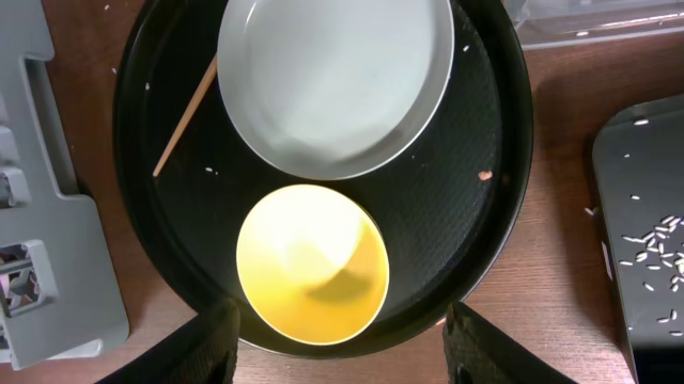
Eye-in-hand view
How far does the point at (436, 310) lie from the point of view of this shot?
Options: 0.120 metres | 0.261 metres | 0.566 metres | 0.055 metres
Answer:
0.261 metres
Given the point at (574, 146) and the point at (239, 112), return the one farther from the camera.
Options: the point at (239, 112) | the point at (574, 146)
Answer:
the point at (239, 112)
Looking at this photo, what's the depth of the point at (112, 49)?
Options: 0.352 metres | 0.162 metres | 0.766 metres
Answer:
0.352 metres
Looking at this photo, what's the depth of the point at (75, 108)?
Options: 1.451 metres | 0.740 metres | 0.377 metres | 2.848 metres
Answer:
0.377 metres
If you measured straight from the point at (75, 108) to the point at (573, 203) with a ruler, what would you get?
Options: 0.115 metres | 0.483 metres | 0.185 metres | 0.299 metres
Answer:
0.483 metres
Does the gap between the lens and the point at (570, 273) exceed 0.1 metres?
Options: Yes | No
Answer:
Yes
